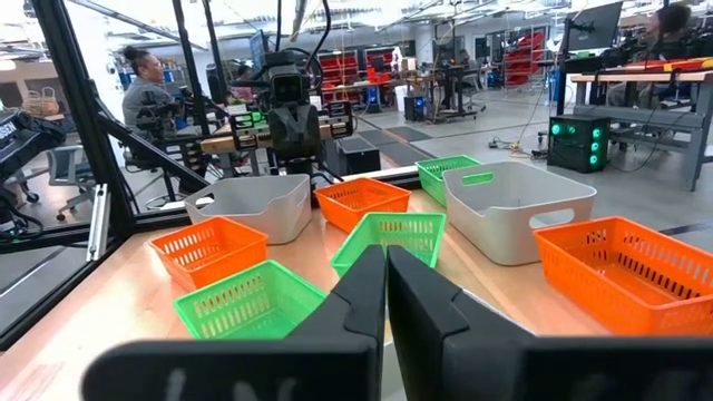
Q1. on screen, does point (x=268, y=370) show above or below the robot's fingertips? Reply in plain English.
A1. Point (x=268, y=370) appears below the robot's fingertips in the image.

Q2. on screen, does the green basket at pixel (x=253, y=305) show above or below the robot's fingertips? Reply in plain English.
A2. In the picture, the green basket at pixel (x=253, y=305) is below the robot's fingertips.

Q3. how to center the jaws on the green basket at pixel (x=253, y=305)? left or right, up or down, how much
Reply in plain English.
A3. Approximately 12.8 cm to the left and 20.0 cm down.

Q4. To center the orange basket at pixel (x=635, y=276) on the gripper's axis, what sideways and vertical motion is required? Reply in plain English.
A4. 30.4 cm to the right and 16.6 cm down in the gripper's frame.

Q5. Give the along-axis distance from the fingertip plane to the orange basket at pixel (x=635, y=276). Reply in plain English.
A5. Roughly 25.0 cm ahead of the tips.

